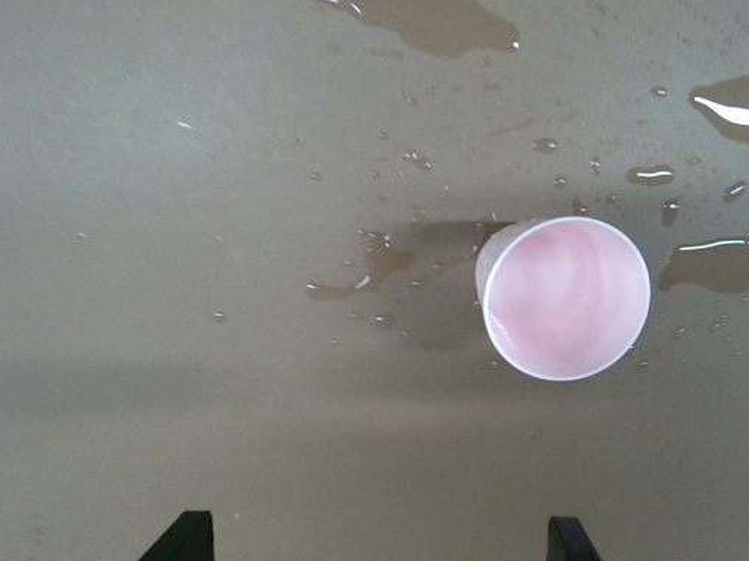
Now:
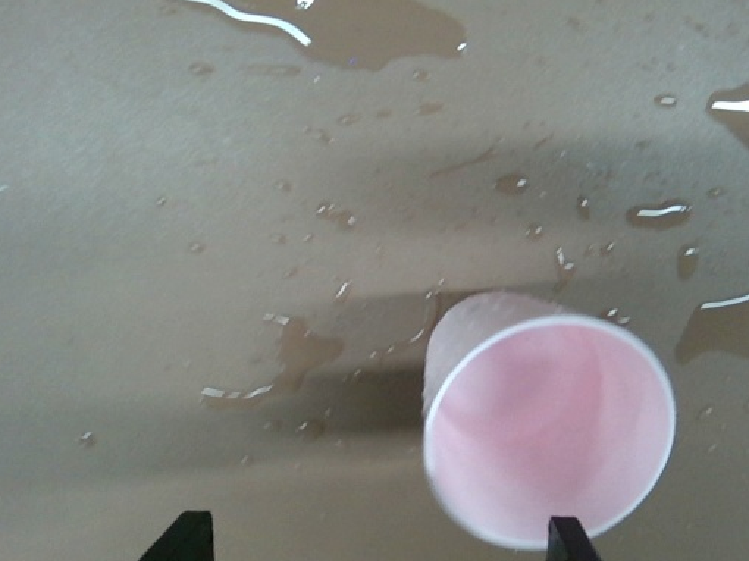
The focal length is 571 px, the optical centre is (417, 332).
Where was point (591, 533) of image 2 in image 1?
[590, 379]
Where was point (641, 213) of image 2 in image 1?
[638, 174]
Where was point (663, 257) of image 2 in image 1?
[652, 208]
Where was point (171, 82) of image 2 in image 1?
[312, 57]
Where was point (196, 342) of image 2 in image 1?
[308, 248]
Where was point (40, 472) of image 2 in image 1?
[183, 339]
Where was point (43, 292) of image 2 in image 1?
[203, 202]
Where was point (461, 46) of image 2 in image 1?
[516, 44]
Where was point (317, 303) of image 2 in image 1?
[398, 224]
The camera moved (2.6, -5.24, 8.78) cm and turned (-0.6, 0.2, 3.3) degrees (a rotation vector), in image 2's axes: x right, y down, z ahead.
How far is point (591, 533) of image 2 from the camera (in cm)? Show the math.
Same point in image 1: (590, 379)
Lens distortion: small
With the camera's turn undone = (590, 379) rotated by (0.6, -0.2, -3.3) degrees = (590, 363)
Disparity in y = 363 - 533 = -170 px
Pixels from centre = 363 - 332 = 31 px
Depth = (focal length · move down - pixels from centre · move ahead) / disparity = (571 · (-5.24) - 31 · 8.78) / (-170) = (-2992.04 - 272.18) / (-170) = -3264.22 / (-170) = 19.2 cm
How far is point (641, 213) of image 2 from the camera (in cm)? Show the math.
Same point in image 1: (638, 174)
Lens distortion: small
With the camera's turn undone = (638, 174) rotated by (0.6, -0.2, -3.3) degrees = (627, 155)
Disparity in y = 155 - 213 = -58 px
Pixels from centre = 155 - 332 = -177 px
Depth = (focal length · move down - pixels from centre · move ahead) / disparity = (571 · (-5.24) - (-177) · 8.78) / (-58) = (-2992.04 - (-1554.06)) / (-58) = -1437.98 / (-58) = 24.8 cm
